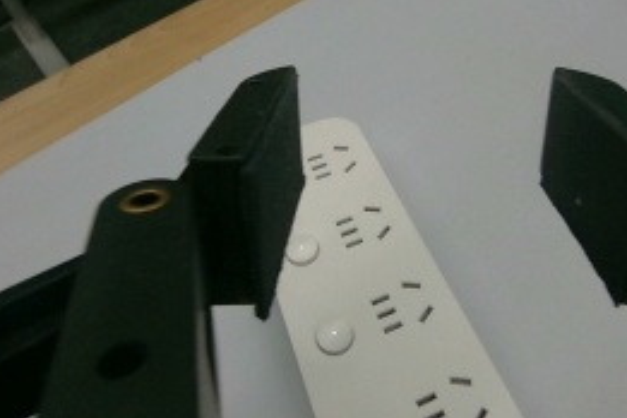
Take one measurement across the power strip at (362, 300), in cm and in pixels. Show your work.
True size: about 6.7 cm
Opposite edges: (291, 341), (433, 260)
Size in the image = sqrt((433 - 291)^2 + (341 - 260)^2) = 163 px
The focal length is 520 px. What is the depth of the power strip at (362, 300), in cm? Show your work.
Distance from the camera = focal length * true size / size in the image = 520 * 6.7 / 163 = 21.4 cm
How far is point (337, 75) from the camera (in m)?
0.360
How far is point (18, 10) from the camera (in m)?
1.474
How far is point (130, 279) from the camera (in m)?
0.060
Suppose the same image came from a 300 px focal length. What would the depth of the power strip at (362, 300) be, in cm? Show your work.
Distance from the camera = focal length * true size / size in the image = 300 * 6.7 / 163 = 12.3 cm
